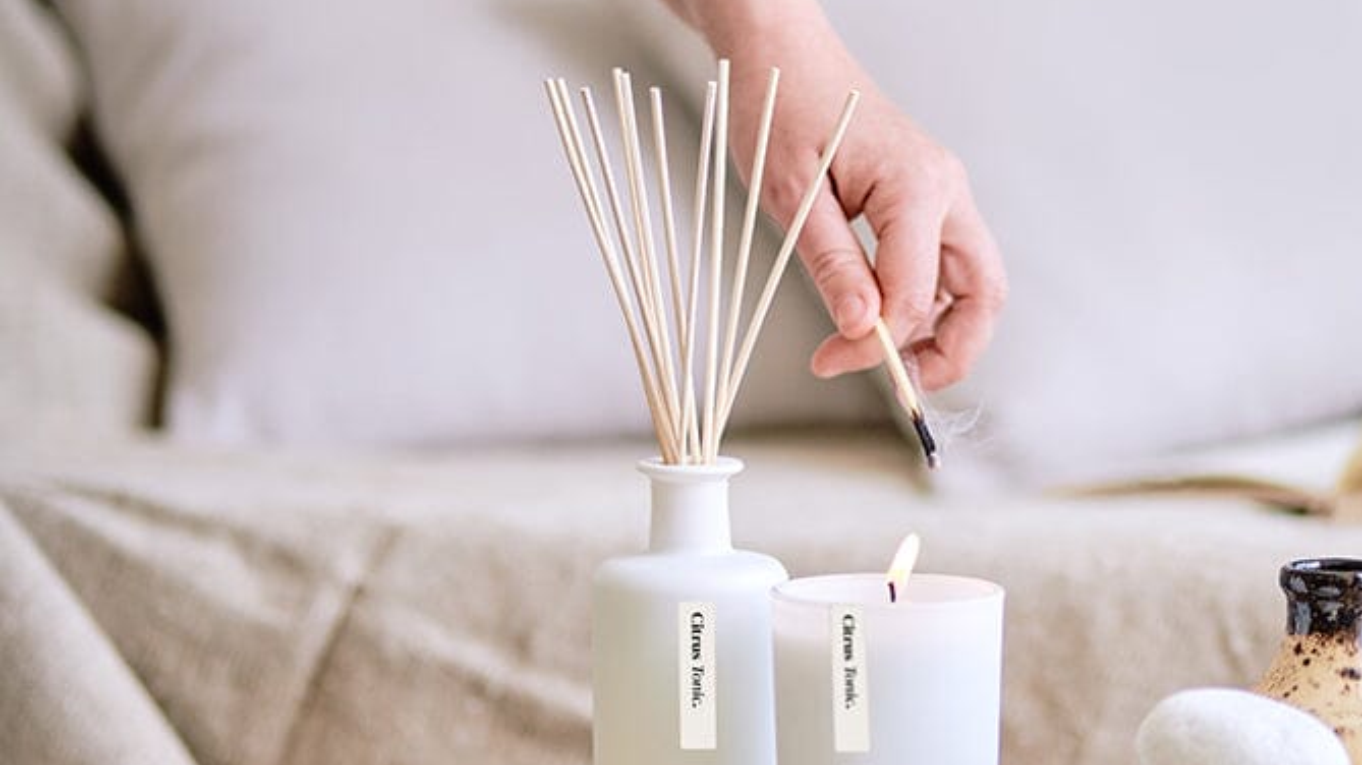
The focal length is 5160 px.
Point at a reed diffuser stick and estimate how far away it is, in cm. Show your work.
Pixel: (717, 251)
Edges: (715, 448), (723, 55)
Size in the image = sqrt((723 - 715)**2 + (448 - 55)**2) = 393 px
True size ~ 13.9 cm
Depth = focal length * true size / size in the image = 5160 * 13.9 / 393 = 182.5 cm
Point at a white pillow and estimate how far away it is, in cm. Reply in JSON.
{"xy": [1194, 104], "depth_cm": 257.9}
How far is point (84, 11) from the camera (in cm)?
260.9
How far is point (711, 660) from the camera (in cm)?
179.0
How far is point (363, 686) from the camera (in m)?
2.166
